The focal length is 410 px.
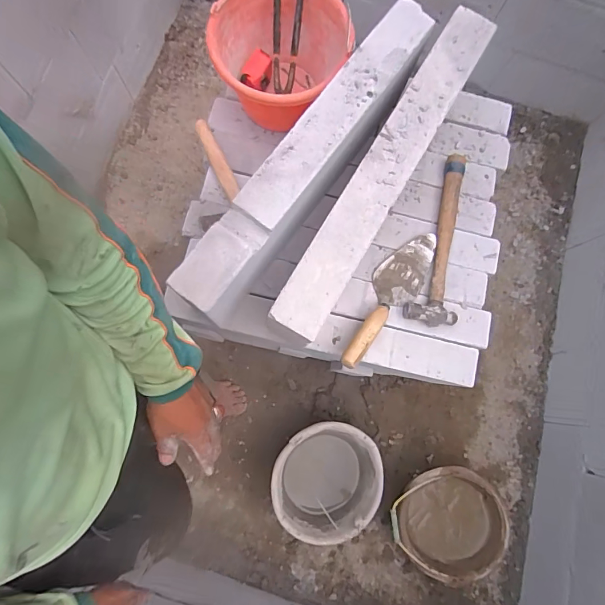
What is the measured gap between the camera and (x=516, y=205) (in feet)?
4.675

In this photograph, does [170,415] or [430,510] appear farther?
[430,510]

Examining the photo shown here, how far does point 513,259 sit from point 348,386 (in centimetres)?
71.5

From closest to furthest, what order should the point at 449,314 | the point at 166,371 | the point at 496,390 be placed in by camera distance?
the point at 166,371, the point at 449,314, the point at 496,390

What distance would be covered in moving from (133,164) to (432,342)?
3.769ft

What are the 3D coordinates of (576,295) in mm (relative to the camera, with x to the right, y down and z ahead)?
(871, -21, 1289)

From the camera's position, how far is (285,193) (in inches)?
22.48

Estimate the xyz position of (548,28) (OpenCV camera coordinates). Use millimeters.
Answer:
(725, -805, 1192)

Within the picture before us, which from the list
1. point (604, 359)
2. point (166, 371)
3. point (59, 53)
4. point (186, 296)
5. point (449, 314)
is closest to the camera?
point (166, 371)

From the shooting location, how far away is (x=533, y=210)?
4.668 feet

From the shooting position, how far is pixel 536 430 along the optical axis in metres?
1.265

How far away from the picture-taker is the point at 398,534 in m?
1.013

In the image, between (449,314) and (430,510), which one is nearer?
(449,314)

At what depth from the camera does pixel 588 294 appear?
124.4cm

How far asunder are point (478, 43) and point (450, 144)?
0.658 feet

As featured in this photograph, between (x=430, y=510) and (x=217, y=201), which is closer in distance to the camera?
(x=217, y=201)

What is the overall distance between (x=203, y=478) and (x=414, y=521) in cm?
61.1

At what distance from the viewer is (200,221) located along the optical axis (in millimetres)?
753

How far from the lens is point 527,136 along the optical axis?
1.460m

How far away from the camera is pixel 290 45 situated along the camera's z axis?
2.509ft

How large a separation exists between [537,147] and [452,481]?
3.875 feet

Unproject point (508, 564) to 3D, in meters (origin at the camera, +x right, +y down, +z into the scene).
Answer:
(0.599, 0.761, 1.178)

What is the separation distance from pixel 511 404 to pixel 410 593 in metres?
0.636
